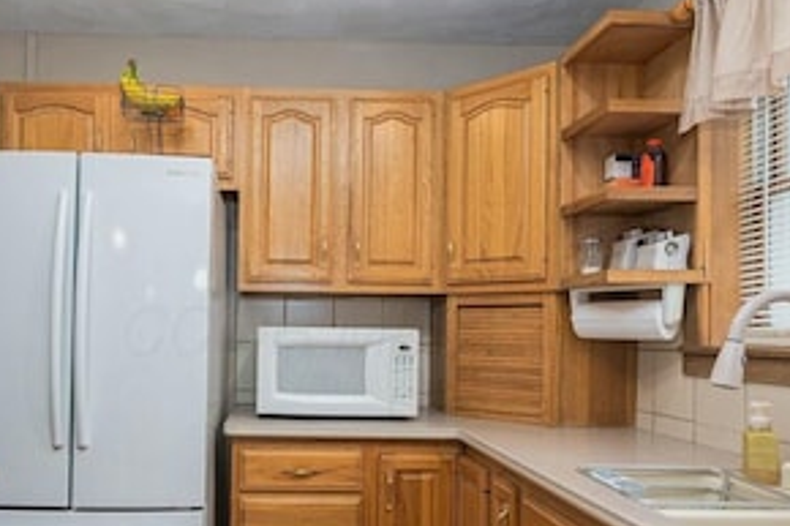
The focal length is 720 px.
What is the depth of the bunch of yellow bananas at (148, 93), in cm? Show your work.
Endpoints: (121, 70), (180, 112)
Physical size ≈ 26.8 cm
Size in the image = √((180 - 121)² + (112 - 70)²) = 72 px
Depth = focal length · physical size / size in the image = 720 · 26.8 / 72 = 268.0 cm
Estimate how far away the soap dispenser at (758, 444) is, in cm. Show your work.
Endpoints: (761, 401), (761, 484)
Physical size ≈ 18.6 cm
Size in the image = 484 - 401 = 83 px
Depth = focal length · physical size / size in the image = 720 · 18.6 / 83 = 161.3 cm
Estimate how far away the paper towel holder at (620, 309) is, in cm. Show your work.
Endpoints: (569, 318), (684, 312)
Physical size ≈ 35.2 cm
Size in the image = √((684 - 569)² + (318 - 312)²) = 115 px
Depth = focal length · physical size / size in the image = 720 · 35.2 / 115 = 220.4 cm
